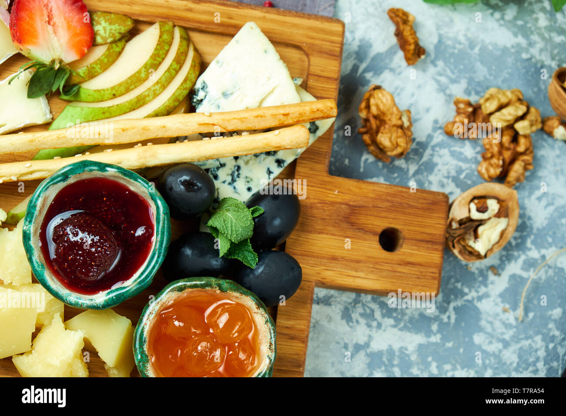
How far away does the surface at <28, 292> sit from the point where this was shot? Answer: 29.0 centimetres
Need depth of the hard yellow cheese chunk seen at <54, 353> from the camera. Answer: 28.8 centimetres
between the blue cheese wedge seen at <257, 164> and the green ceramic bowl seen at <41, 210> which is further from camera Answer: The blue cheese wedge
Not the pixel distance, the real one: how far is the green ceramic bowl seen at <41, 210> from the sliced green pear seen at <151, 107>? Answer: 7.3 centimetres
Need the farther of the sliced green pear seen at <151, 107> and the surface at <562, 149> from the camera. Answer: The surface at <562, 149>
